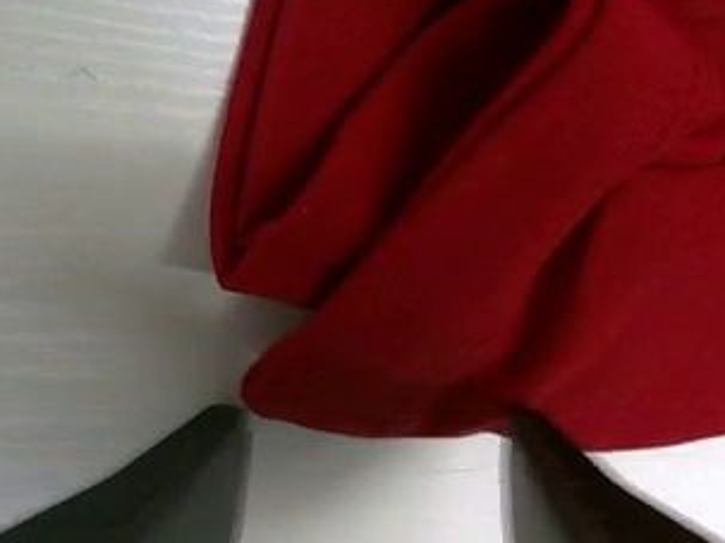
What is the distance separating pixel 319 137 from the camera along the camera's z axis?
127 mm

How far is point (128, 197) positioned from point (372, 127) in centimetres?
3.3

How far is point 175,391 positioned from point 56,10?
0.194ft

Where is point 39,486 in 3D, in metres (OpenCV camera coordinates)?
(-0.050, 0.033, 0.145)

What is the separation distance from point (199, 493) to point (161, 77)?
0.053 metres

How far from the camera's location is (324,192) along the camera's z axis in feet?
0.413

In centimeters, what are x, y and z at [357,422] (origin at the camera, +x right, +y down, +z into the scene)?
(-0.1, 2.4, 14.9)

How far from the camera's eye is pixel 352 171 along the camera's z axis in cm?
12.6

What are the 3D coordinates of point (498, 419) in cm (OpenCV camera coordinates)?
(2.2, 2.4, 15.2)

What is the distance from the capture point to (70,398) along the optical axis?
0.454ft

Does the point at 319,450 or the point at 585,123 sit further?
the point at 319,450

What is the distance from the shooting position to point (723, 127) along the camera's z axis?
0.128 meters

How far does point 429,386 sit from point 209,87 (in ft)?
0.180

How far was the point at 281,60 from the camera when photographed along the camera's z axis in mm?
120

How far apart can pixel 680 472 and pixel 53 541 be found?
0.498 ft

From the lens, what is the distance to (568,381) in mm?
146

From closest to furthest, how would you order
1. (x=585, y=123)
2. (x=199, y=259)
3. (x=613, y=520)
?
1. (x=613, y=520)
2. (x=585, y=123)
3. (x=199, y=259)

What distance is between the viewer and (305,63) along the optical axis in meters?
0.122

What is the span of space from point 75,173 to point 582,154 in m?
0.064

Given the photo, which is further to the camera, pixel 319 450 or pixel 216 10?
pixel 319 450

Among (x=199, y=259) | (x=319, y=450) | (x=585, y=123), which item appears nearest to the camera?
(x=585, y=123)

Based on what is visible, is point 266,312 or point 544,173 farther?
point 266,312

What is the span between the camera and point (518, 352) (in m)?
0.141
